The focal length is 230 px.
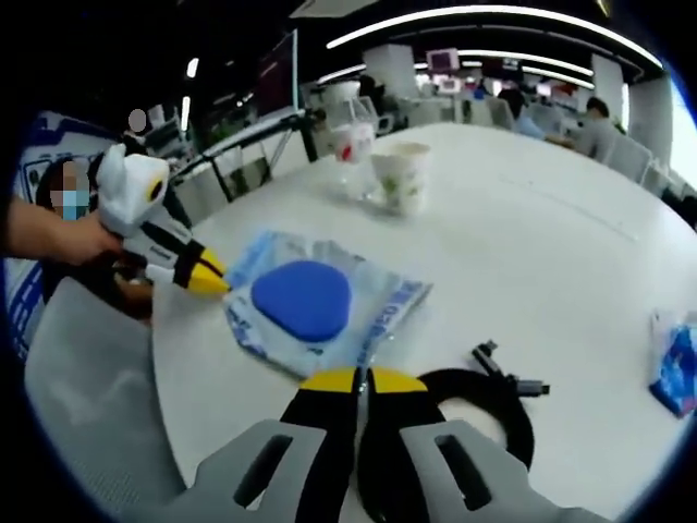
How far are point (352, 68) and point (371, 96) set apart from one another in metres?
3.16

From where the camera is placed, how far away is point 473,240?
0.748 ft

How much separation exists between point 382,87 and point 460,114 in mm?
1358

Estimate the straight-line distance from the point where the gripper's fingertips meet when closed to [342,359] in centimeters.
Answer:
3.3

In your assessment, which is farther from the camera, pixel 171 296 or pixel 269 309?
pixel 171 296

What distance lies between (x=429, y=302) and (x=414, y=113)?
12.048 feet

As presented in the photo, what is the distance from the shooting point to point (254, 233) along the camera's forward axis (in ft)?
1.07

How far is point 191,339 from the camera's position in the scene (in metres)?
0.19

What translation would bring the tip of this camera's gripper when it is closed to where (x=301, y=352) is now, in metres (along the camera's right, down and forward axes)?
(-0.054, 0.010, 0.032)

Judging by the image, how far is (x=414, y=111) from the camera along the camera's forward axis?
113.07 inches

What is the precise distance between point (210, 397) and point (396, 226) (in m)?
0.27

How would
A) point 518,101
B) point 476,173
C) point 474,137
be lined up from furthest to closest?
point 518,101 → point 474,137 → point 476,173

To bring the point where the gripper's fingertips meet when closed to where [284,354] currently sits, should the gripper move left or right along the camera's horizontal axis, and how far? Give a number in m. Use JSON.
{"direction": "left", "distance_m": 0.067}

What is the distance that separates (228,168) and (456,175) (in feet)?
5.32

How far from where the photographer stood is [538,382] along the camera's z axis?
9.1 cm

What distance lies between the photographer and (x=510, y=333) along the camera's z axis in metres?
0.14

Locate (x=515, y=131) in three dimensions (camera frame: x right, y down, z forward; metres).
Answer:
(1.277, -1.089, 1.316)

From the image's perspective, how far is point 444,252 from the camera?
222 mm

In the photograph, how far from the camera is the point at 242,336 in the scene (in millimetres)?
180

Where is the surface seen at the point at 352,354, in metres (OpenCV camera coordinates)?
(-0.004, 0.062, 0.151)

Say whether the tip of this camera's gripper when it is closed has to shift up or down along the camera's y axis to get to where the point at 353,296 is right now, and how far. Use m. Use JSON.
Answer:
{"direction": "up", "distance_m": 0.029}

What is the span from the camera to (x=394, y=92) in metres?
4.16

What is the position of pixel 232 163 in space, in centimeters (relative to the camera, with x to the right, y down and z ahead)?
(-93.0, -74.6, 140.2)

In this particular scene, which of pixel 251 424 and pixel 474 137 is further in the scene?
pixel 474 137

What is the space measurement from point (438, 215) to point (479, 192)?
103 mm

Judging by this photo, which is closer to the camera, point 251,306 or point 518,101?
point 251,306

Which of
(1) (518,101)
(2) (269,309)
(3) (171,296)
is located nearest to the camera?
(2) (269,309)
